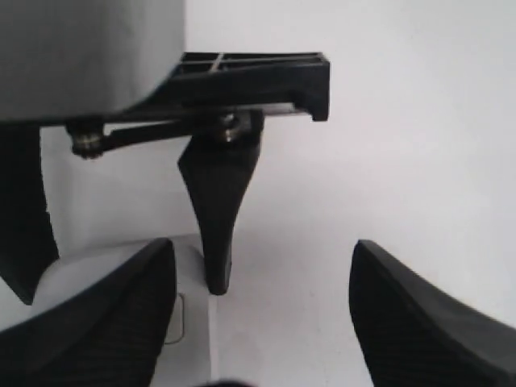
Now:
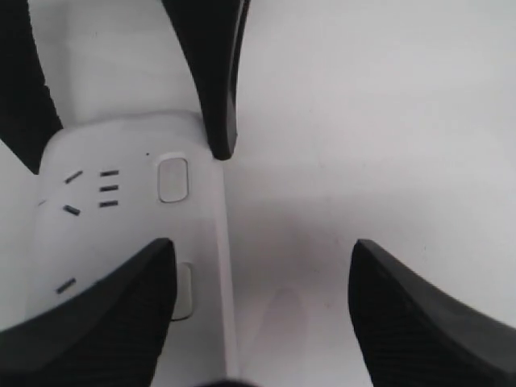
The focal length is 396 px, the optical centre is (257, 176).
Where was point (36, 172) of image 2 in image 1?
[30, 303]
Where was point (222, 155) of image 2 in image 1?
[218, 291]
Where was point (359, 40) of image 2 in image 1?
[343, 169]
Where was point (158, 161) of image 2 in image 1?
hidden
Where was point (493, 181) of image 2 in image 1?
hidden
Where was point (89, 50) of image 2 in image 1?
[88, 165]
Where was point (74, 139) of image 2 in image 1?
[71, 271]
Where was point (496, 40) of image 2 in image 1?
[466, 176]
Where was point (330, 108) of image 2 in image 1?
[319, 234]
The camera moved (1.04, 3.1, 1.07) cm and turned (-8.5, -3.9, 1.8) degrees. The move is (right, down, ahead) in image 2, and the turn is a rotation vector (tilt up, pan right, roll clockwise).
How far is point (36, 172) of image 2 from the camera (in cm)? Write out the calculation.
Same point in image 1: (30, 303)
Lens distortion: small
Without the rotation = (30, 303) rotated by (8.5, 3.9, -1.8) degrees = (75, 244)
Disparity in y = 244 - 172 = 72 px
Pixels from centre = 244 - 176 = 68 px
Depth = (focal length · move down - pixels from centre · move ahead) / disparity = (396 · 3.1 - 68 · 1.07) / 72 = (1227.6 - 72.76) / 72 = 1154.84 / 72 = 16.0 cm
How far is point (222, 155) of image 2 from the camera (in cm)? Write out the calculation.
Same point in image 1: (218, 291)
Lens distortion: small
Without the rotation = (218, 291) rotated by (8.5, 3.9, -1.8) degrees = (249, 230)
Disparity in y = 230 - 155 = 75 px
Pixels from centre = 230 - 176 = 54 px
Depth = (focal length · move down - pixels from centre · move ahead) / disparity = (396 · 3.1 - 54 · 1.07) / 75 = (1227.6 - 57.78) / 75 = 1169.82 / 75 = 15.6 cm
